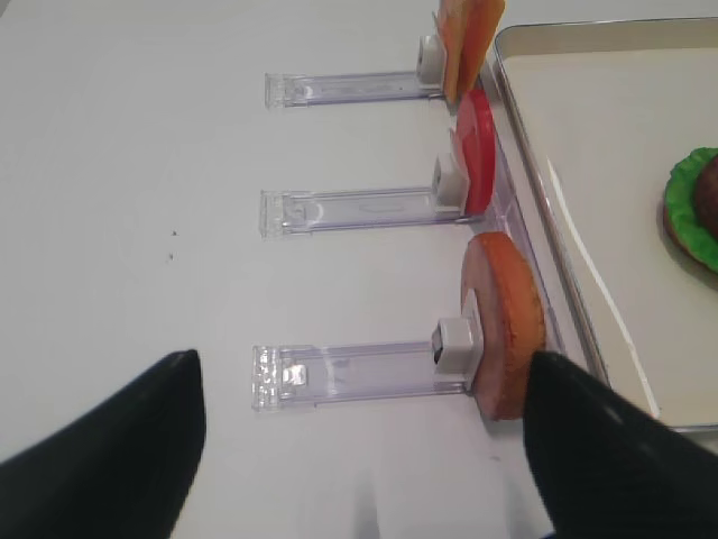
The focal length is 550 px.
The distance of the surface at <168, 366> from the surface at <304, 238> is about 28.6cm.
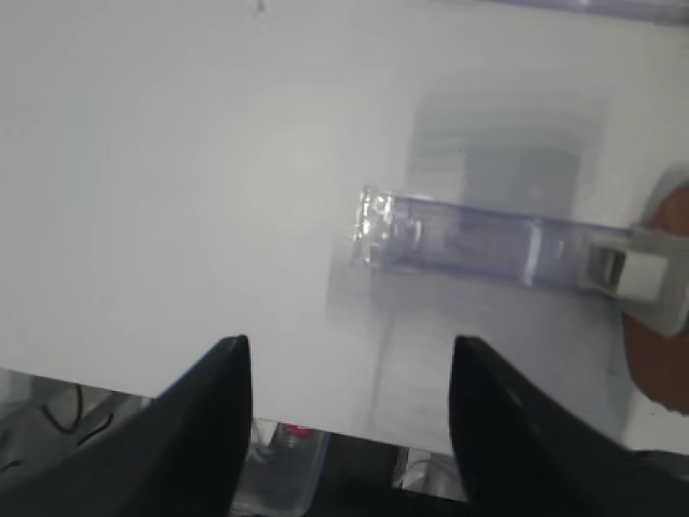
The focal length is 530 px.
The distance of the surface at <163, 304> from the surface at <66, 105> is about 11.2cm.
